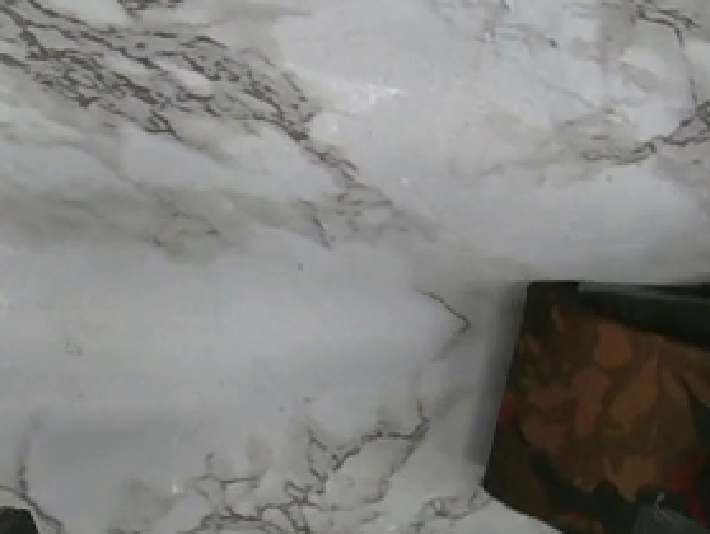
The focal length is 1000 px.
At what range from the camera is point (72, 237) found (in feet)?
0.70

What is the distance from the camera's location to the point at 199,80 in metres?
0.22

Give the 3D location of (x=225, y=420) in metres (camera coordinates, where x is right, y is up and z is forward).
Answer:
(-0.030, -0.036, 0.228)

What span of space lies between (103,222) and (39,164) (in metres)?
0.02

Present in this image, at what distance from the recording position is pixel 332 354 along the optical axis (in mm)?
235

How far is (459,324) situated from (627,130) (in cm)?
6.5

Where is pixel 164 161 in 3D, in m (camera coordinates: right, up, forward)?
(-0.040, 0.022, 0.218)

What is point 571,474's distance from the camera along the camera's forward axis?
0.22 metres

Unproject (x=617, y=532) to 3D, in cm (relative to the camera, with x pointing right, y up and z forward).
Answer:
(5.8, -5.9, 21.5)

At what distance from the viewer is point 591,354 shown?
215 mm

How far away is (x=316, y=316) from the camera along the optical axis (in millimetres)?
233

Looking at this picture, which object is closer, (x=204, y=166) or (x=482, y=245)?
(x=204, y=166)

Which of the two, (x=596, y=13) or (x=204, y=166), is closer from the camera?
(x=204, y=166)

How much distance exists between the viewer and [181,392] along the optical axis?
0.736 ft

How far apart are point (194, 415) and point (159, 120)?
65 millimetres

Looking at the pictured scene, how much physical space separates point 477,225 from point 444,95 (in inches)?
1.23

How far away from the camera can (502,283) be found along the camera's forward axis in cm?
24.8

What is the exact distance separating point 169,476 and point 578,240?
0.12 m

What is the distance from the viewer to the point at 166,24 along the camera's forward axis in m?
0.22

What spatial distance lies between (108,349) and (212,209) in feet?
0.12

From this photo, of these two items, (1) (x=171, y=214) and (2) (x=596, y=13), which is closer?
(1) (x=171, y=214)
